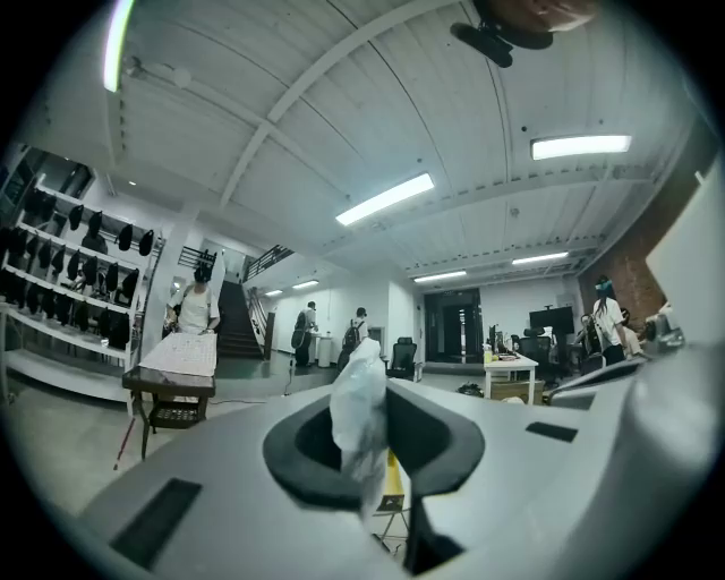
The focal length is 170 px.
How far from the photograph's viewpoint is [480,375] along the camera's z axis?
393.3 cm

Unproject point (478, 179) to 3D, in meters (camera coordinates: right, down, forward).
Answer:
(1.347, -1.343, 1.591)

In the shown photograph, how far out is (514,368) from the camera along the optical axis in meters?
1.358

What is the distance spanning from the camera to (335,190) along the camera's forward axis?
199.6 cm

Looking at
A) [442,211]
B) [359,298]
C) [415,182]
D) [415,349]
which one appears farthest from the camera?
[359,298]

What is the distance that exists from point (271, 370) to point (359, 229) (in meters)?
3.028

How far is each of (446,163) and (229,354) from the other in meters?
5.211

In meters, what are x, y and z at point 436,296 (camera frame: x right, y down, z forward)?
(2.350, 0.144, 5.380)

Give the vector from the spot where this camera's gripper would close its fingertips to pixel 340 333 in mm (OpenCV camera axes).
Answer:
(-623, 974, 3974)

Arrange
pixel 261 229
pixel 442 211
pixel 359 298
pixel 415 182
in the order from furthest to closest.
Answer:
1. pixel 359 298
2. pixel 261 229
3. pixel 442 211
4. pixel 415 182

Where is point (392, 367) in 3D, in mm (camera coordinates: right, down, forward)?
(576, 1621, 3438)

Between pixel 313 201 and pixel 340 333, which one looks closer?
pixel 313 201

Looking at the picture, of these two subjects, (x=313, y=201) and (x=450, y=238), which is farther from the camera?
(x=450, y=238)

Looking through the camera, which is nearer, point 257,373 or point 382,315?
point 257,373

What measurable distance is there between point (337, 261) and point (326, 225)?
1109 millimetres

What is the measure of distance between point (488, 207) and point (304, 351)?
440.6 cm

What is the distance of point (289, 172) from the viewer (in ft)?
5.537

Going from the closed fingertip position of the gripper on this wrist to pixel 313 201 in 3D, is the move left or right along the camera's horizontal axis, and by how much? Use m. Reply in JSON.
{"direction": "left", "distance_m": 0.742}

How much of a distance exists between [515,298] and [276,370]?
6033 millimetres

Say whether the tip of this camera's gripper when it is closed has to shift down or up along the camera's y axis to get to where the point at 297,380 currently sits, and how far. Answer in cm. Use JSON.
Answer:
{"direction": "down", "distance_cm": 150.4}

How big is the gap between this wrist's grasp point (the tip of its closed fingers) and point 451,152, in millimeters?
2122

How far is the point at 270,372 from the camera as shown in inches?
105.71

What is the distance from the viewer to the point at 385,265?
3.916m

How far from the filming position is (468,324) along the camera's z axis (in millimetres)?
4660

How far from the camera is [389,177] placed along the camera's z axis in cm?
176.1

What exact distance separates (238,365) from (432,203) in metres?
4.278

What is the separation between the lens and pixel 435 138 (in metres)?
1.240
